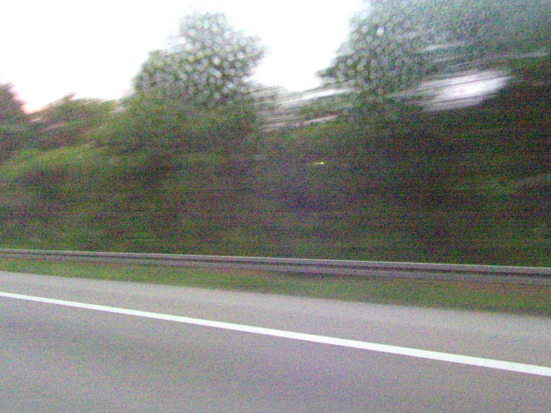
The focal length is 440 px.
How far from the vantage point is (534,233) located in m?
10.7

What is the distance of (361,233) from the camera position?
13585 millimetres

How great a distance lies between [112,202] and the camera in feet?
68.8

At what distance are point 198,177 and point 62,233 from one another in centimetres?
951

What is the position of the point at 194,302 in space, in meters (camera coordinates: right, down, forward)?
(-1.64, 1.91, 9.02)

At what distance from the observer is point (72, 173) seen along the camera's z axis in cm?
2482

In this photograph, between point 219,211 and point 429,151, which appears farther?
point 219,211

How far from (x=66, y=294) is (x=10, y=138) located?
25.4 metres

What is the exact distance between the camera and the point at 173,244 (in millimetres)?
19106

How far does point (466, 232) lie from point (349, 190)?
3.90 meters

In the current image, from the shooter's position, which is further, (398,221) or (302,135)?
(302,135)

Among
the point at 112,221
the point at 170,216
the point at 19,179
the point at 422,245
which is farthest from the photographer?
the point at 19,179

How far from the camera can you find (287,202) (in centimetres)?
1594

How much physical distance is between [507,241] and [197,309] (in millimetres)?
8018

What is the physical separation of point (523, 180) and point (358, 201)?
15.8ft

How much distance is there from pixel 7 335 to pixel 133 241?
41.0 ft

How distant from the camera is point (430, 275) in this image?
8329 millimetres

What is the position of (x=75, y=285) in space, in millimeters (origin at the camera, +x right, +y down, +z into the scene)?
(-5412, 2076, 12138)

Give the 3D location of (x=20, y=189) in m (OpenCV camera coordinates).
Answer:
(-14.51, -0.89, 25.99)

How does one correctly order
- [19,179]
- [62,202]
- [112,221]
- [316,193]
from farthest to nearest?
[19,179]
[62,202]
[112,221]
[316,193]

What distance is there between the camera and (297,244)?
564 inches

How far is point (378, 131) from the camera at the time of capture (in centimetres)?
1341
